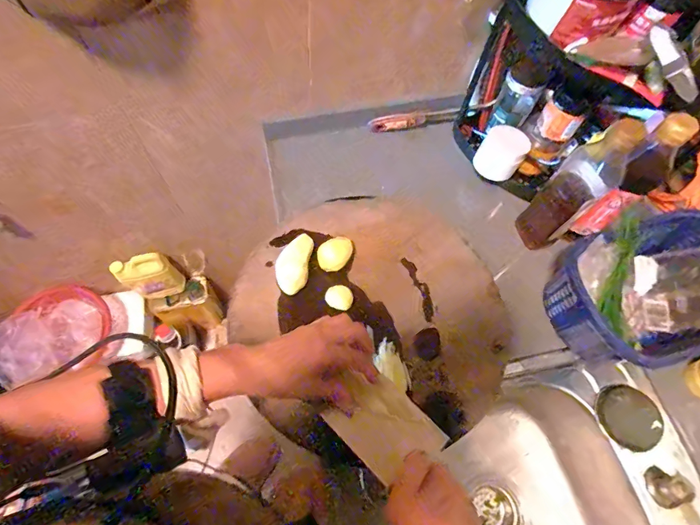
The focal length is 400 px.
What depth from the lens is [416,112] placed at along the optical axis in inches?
29.05

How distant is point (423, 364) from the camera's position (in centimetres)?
52.8

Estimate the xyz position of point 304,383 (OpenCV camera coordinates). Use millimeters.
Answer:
(-47, 124, 411)

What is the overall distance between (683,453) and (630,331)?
163 millimetres

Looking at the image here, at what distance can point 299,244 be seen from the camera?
0.552 meters

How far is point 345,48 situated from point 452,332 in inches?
18.02

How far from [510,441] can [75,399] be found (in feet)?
2.082

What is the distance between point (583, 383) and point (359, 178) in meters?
0.516

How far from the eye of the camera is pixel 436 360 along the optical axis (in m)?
0.535

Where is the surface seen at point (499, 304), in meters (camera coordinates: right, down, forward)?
(0.208, 0.058, 0.569)

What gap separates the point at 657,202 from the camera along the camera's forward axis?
0.601m

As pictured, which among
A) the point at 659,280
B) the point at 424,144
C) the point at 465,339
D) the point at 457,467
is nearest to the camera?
the point at 465,339

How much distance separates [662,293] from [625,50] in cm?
35.4

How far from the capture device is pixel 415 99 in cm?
72.1

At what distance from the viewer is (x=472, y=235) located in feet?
2.844

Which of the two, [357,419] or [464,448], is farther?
[464,448]

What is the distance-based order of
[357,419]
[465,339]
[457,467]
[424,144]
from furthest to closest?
[424,144] > [457,467] > [465,339] > [357,419]

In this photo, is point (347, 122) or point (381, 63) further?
point (347, 122)

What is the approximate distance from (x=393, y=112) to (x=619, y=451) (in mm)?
628

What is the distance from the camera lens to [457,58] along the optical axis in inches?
26.42

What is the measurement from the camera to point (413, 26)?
616mm

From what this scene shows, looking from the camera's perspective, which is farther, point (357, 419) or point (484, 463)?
point (484, 463)

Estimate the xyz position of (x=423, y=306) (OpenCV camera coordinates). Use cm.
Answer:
(10.2, 6.2, 56.6)
